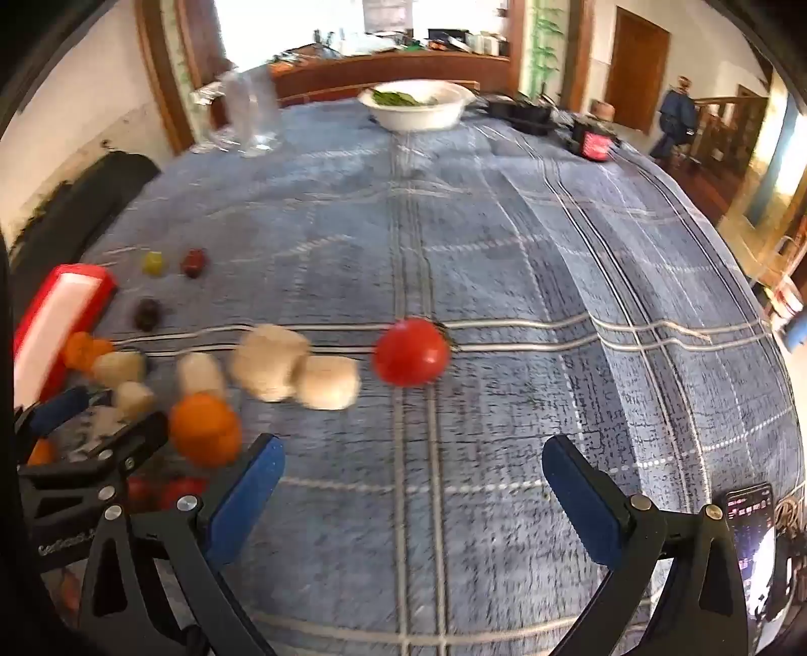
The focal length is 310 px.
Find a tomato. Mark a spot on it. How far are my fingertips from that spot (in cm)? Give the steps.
Where the fingertips would meet: pixel (413, 432), depth ≈ 12.9 cm
Tomato: pixel (413, 351), depth ≈ 13.4 cm
Ahead = object depth − fingertip depth = 13.4 − 12.9 = 0.5 cm
Right of the fingertips ≈ 0.0 cm
Down from the fingertips ≈ -3.4 cm
Straight-line distance = √(ahead² + right² + down²) = √(0.5² + 0.0² + (-3.4)²) = 3.4 cm
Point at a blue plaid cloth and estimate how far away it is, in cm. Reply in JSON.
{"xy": [600, 315], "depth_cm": 16.4}
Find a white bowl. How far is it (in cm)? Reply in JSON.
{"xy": [429, 112], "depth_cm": 29.7}
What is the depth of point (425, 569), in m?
0.10
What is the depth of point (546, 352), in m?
0.16
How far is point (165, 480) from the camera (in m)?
0.12
